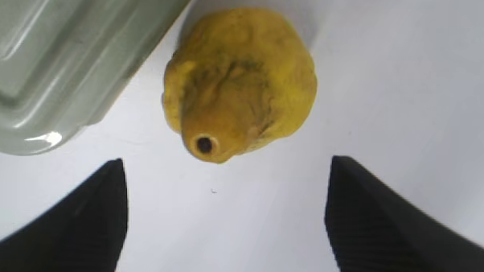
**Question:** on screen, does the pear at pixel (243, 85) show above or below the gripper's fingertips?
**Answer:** above

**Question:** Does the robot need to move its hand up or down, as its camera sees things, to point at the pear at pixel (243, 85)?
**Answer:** up

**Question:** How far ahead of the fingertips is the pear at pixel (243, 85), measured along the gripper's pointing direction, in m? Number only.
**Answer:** 0.036

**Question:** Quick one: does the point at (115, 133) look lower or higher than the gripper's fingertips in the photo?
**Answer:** higher

